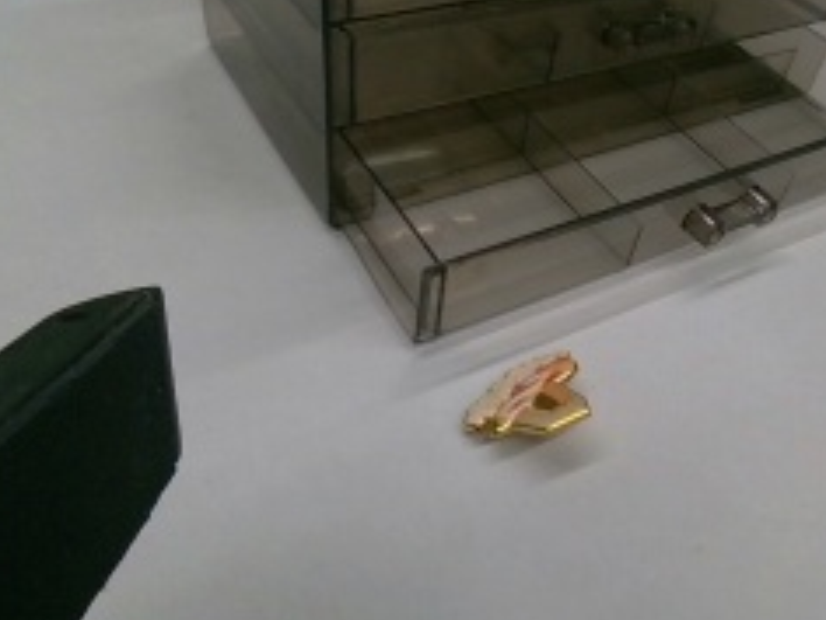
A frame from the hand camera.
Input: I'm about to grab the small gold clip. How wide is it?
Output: About 3.0 cm
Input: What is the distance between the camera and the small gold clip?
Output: About 20.3 cm
